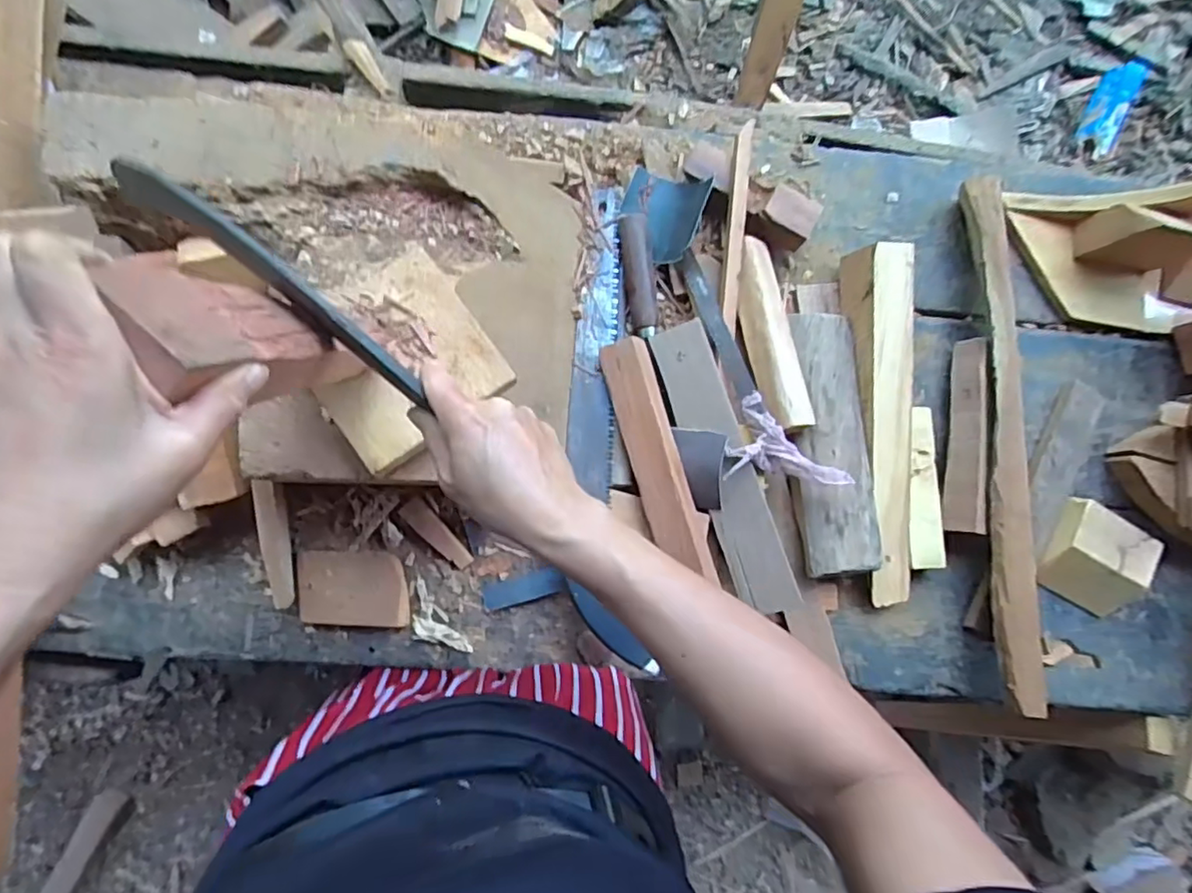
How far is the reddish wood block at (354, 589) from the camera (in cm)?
63.8
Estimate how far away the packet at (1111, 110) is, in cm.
131.1
